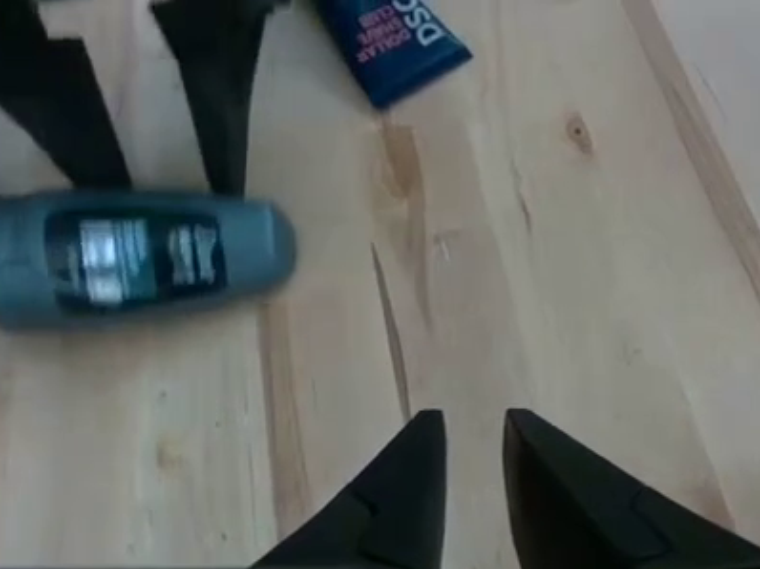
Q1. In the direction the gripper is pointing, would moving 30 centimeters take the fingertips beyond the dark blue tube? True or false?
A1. true

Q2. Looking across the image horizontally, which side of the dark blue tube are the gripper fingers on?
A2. right

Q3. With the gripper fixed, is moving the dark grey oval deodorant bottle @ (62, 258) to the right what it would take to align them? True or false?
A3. true

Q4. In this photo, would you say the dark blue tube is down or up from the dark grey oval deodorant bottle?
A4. up

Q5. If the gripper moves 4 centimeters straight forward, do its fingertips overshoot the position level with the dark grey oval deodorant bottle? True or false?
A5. false

